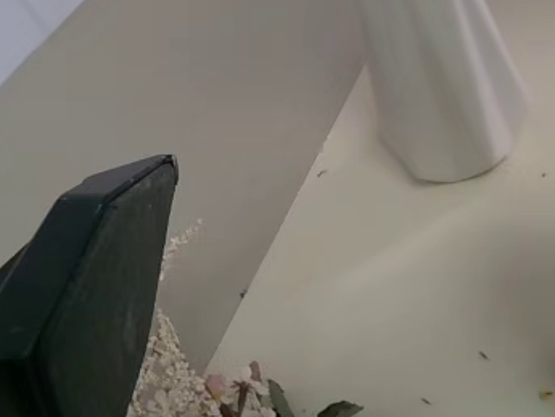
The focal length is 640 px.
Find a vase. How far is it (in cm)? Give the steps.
Position in the image: (428, 39)
Opposite edges: (368, 57), (488, 10)
Span in pixels = √((488 − 368)² + (57 − 10)²) = 129 px
True span ≈ 6.0 cm
Depth = focal length × true span / span in pixels = 640 × 6.0 / 129 = 29.8 cm
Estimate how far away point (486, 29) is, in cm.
30.2
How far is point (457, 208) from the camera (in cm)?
32.8
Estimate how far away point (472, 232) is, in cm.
31.4
